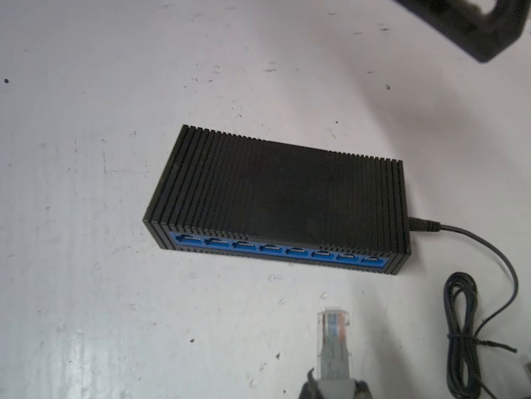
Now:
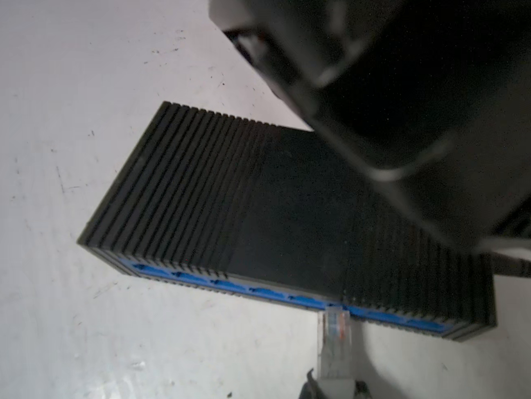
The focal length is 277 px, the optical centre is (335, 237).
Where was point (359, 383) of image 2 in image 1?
on the gripper
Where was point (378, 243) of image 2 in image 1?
moved
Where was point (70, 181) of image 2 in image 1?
[111, 165]
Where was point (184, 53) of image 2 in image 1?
[216, 85]
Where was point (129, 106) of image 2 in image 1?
[166, 118]
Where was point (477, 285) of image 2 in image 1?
moved
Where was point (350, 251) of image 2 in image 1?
moved
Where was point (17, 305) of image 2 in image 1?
[58, 246]
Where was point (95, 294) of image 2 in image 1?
[113, 251]
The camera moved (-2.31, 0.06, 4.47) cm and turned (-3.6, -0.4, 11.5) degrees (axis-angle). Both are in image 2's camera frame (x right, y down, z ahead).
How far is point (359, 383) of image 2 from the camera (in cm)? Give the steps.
Same point in image 1: it moves with the camera, so can't triangulate
Depth: about 9.1 cm
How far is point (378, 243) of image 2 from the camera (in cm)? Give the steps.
Same point in image 1: it moved, so can't triangulate
Depth: about 9.9 cm
